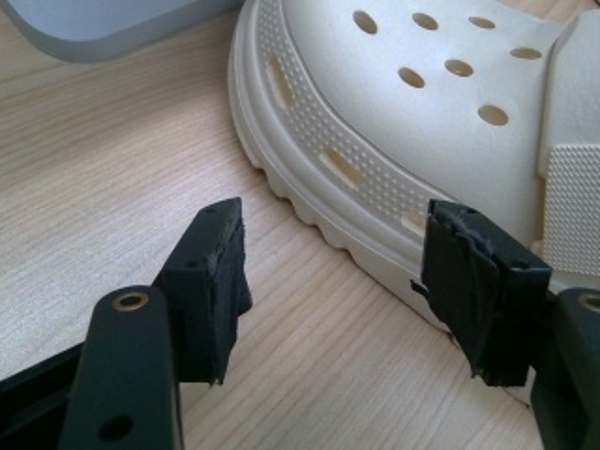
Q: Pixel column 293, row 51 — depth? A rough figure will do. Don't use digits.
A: six inches
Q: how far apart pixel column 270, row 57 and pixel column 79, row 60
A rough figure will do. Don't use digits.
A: three inches
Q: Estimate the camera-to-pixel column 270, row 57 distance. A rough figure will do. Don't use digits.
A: six inches
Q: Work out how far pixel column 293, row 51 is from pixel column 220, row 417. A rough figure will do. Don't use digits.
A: five inches
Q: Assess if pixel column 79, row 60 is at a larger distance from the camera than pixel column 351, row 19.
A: yes
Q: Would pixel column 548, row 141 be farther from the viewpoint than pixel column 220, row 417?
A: no
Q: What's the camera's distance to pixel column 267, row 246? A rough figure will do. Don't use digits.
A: six inches
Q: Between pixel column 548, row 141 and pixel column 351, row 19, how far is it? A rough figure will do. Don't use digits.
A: three inches
